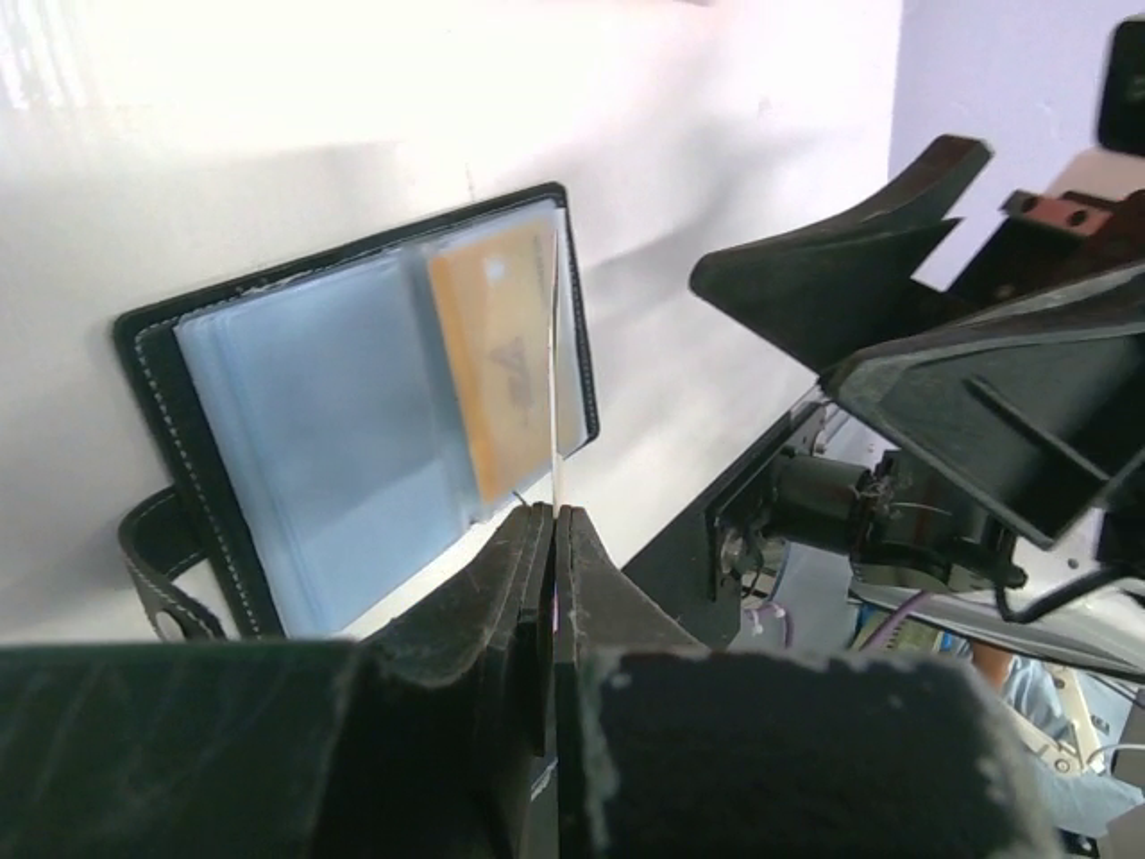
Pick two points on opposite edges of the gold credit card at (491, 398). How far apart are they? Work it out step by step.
Actual span: about 9.2 cm
Edge pixels: (491, 233), (491, 503)
Span in the image = 503 - 233 = 270 px
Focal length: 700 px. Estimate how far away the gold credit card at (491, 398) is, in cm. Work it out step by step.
Distance from the camera = focal length * actual span / span in the image = 700 * 9.2 / 270 = 23.9 cm
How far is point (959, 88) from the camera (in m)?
0.586
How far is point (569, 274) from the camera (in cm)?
26.9
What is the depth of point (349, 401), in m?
0.196
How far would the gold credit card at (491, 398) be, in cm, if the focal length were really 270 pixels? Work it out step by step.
Distance from the camera = focal length * actual span / span in the image = 270 * 9.2 / 270 = 9.2 cm
